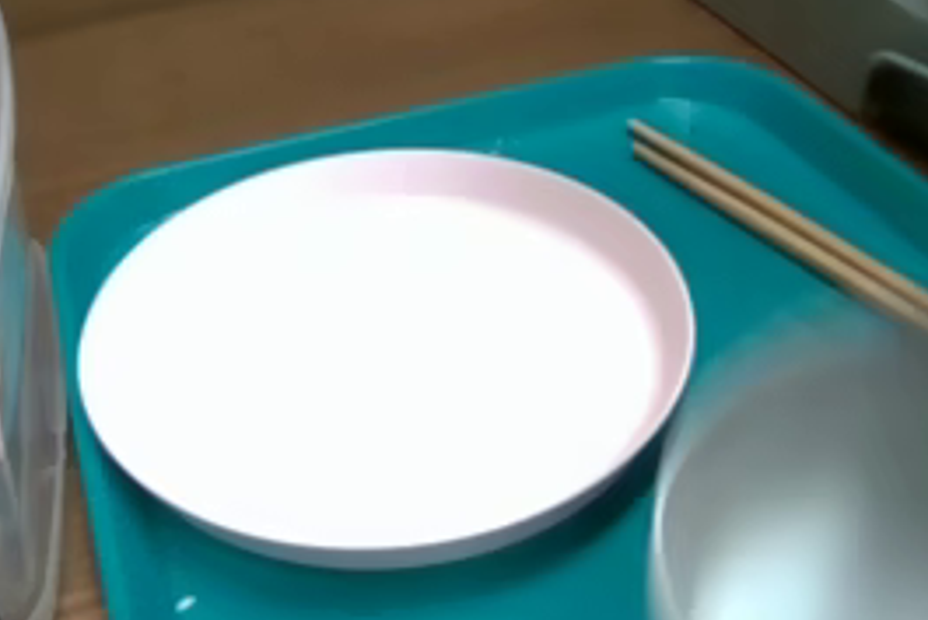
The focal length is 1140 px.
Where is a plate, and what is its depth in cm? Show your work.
Pixel: (383, 359)
Opposite edges: (78, 359), (688, 359)
Apparent span = 688 - 78 = 610 px
Physical span ≈ 18.2 cm
Depth = focal length * physical span / apparent span = 1140 * 18.2 / 610 = 34.0 cm
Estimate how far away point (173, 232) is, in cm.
39.1
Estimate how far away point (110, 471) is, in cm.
31.5
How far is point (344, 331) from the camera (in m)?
0.372
